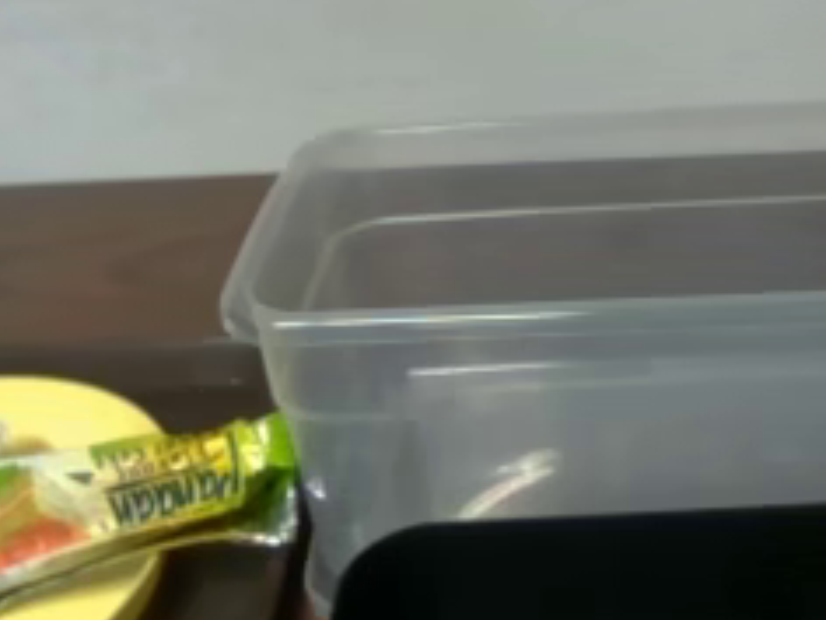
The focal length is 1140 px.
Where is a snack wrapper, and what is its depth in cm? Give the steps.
Location: (36, 516)
Endpoints: (51, 452), (80, 567)
Span in the image = √((80 − 51)² + (567 − 452)²) = 119 px
Actual span ≈ 3.6 cm
Distance = focal length × actual span / span in the image = 1140 × 3.6 / 119 = 34.5 cm
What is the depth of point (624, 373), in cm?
29.3
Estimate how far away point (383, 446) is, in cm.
30.7
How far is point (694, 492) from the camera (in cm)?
31.4
